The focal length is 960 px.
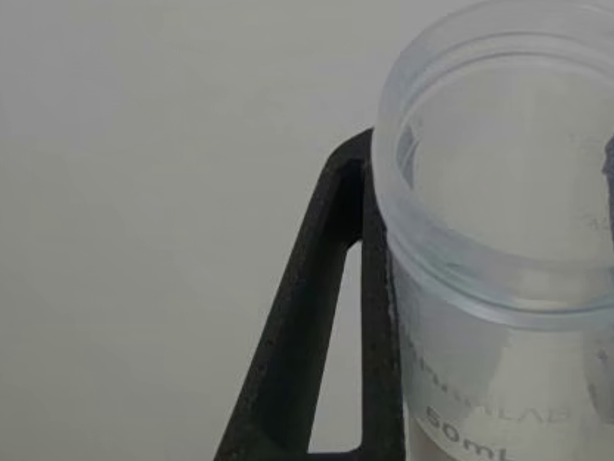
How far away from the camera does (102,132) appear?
346 millimetres

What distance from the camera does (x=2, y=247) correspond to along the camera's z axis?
40.2 centimetres

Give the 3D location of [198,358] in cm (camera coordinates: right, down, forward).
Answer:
(-4.4, 5.4, 41.6)

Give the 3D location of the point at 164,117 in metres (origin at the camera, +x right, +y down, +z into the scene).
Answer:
(-0.047, -0.039, 0.333)

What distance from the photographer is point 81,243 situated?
388mm

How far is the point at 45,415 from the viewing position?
480 millimetres

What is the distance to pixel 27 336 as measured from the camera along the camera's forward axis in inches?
17.30

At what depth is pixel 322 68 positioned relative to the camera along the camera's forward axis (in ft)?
0.99

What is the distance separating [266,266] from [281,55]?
0.10 meters

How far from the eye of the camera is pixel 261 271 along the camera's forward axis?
1.212 feet

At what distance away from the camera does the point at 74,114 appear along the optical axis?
343 mm

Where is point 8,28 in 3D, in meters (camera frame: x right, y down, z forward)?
(-0.096, -0.066, 0.325)

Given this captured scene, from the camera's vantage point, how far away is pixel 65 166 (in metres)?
0.36
